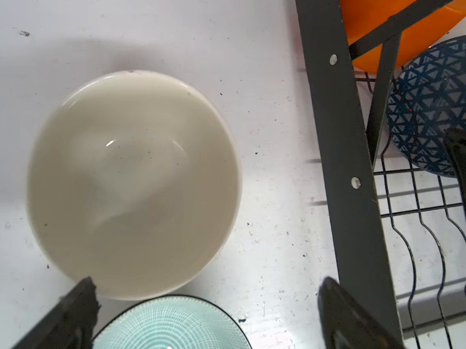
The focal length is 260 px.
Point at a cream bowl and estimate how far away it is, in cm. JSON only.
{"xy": [133, 181], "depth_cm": 20.0}
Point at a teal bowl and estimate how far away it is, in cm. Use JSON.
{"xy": [174, 337], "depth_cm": 19.0}
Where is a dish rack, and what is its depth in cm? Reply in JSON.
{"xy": [458, 308], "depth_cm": 26.1}
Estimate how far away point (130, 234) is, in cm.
19.3
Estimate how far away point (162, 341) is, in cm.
19.2
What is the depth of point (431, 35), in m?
0.224
